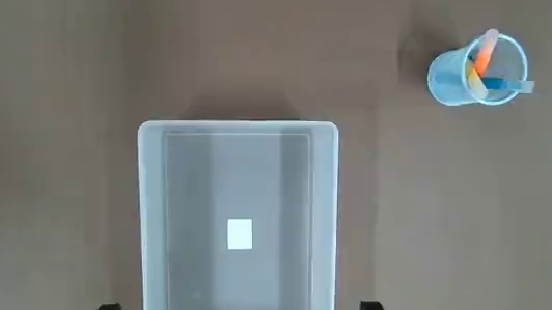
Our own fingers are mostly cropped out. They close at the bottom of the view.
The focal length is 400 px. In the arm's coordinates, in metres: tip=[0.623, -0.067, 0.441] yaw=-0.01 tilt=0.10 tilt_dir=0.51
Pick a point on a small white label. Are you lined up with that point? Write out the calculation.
Small white label: at (239, 227)
Spot straight below the gripper: (236, 182)
Gap right in the picture ≈ 0.003 m
Gap up in the picture ≈ -0.067 m
Picture right, in the arm's axes = (cos(yaw), sin(yaw)) = (cos(-0.01), sin(-0.01)) = (1.000, -0.010)
Picture up, in the arm's axes = (-sin(yaw), cos(yaw)) = (0.010, 1.000)
Move = gap right × picture right + gap up × picture up = 0.003 × (1.000, -0.010) + (-0.067) × (0.010, 1.000) = (0.002, -0.067) m
Target = tip + move = (0.623, -0.067) + (0.002, -0.067) = (0.625, -0.134) m
Length of the move = √(0.002² + (-0.067)²) = 0.067 m
Lined up (within 0.02 m)? 0.067 ≥ 0.02, so no
